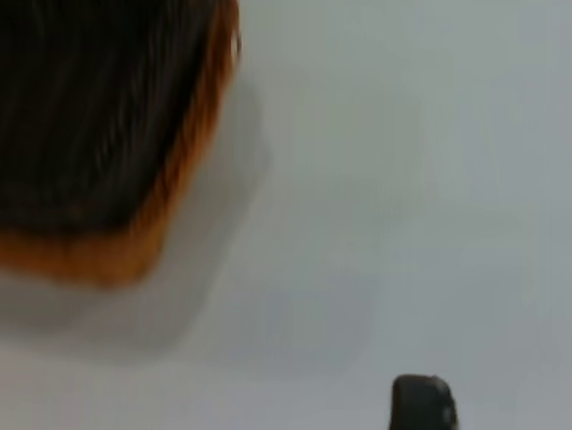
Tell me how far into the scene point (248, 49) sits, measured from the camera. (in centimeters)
59.4 centimetres.
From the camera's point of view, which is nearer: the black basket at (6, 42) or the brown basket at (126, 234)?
The brown basket.
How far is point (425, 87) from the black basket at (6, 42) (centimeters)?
26.2 centimetres.
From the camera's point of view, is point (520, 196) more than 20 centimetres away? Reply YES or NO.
YES.
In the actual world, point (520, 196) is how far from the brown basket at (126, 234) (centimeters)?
22.6 centimetres.
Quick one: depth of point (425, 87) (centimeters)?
57.2 centimetres.
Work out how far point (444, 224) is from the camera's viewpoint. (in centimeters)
52.6 centimetres.
